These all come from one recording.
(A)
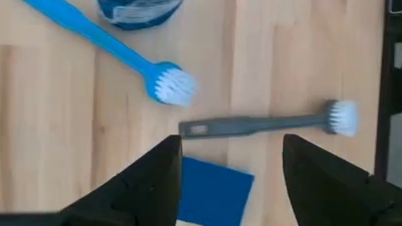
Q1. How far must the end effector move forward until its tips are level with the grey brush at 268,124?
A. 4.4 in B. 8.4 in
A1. B

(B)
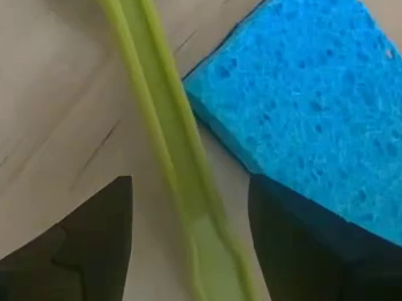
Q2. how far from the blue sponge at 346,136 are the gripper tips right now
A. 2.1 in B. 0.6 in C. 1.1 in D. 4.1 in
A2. A

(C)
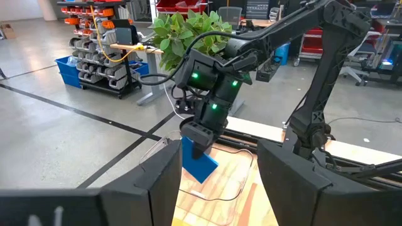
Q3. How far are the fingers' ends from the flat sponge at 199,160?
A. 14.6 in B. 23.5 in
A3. A

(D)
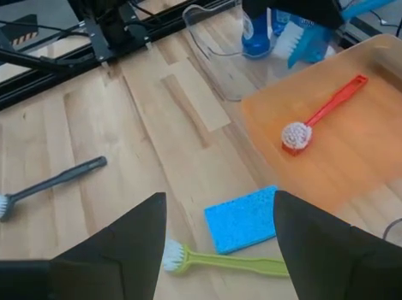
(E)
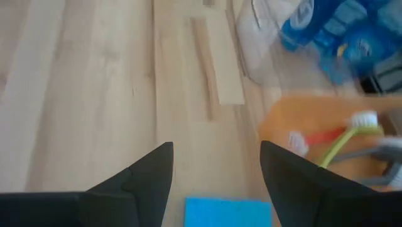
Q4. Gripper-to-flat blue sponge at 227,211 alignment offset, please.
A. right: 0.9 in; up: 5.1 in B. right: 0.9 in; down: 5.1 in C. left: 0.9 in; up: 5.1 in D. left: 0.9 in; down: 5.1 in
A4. B

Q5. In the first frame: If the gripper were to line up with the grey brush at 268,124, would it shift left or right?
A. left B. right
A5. B

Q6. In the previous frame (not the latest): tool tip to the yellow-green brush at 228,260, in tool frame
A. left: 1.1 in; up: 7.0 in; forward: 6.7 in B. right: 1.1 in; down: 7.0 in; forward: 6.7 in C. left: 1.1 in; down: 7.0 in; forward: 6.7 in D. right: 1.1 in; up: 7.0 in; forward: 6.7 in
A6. B

